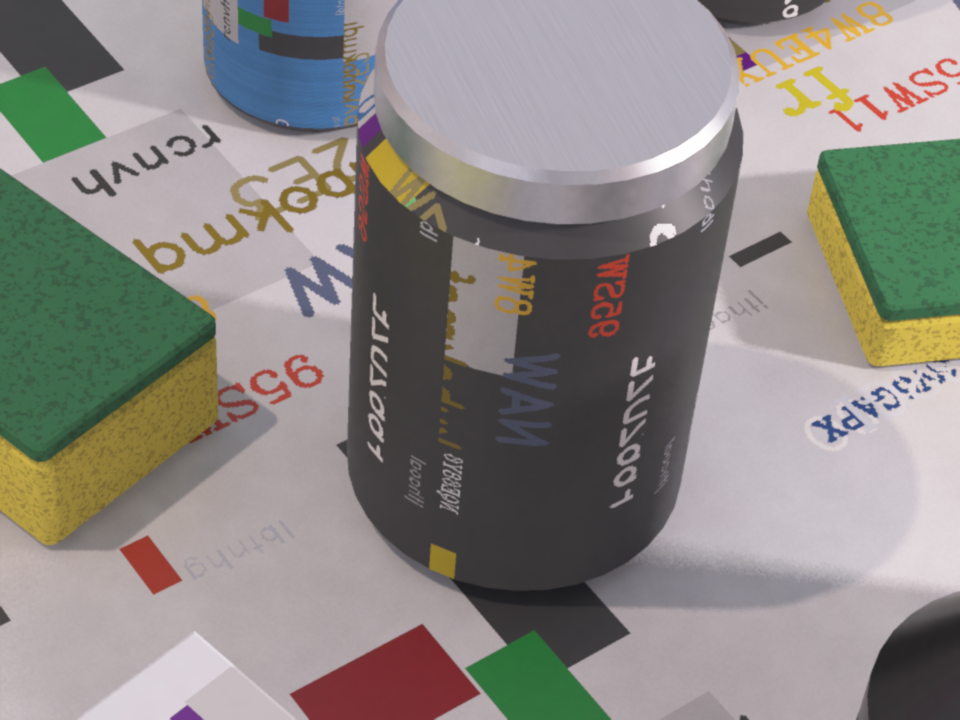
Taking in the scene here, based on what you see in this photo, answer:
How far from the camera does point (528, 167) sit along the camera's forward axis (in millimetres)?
489

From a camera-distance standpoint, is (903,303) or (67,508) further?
(903,303)

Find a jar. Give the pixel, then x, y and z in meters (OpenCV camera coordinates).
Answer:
(535,277), at (0.012, -0.017, 0.504)

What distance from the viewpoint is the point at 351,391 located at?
58.1 centimetres

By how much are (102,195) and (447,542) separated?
0.553ft

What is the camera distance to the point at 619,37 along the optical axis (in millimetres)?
519

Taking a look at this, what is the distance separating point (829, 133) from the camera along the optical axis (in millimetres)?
714

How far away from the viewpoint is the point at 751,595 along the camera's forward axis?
1.945 feet

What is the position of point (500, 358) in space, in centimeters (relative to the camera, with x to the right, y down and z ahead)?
(0.4, 0.0, 52.3)

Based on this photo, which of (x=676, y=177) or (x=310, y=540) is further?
(x=310, y=540)

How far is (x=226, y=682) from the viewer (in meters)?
0.338

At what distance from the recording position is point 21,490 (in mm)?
579

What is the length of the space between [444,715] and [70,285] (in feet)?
0.471

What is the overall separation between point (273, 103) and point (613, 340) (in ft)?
0.664

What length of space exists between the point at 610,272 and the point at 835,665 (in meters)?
0.133

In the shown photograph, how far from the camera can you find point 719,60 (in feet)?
1.692

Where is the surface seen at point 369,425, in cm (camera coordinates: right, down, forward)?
(-2.6, 1.6, 57.1)

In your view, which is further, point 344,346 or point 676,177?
point 344,346
